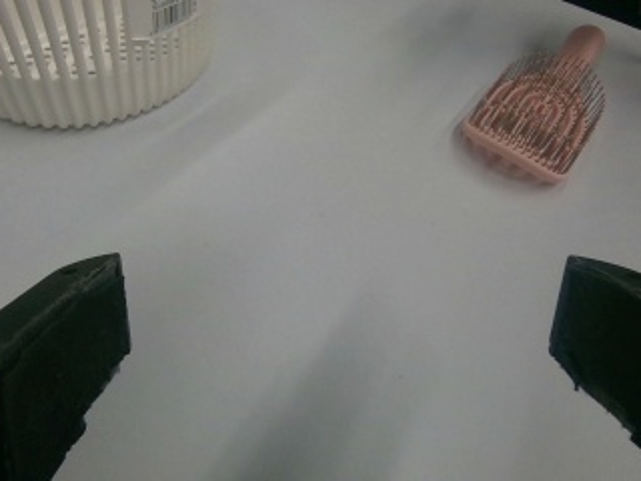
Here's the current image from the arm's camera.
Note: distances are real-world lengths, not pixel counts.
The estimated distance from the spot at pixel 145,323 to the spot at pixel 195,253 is 3.9 centimeters.
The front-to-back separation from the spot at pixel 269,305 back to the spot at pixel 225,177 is 4.1 centimeters.
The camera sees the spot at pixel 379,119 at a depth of 28.4 centimeters.
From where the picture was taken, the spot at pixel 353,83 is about 30.6 centimeters away.
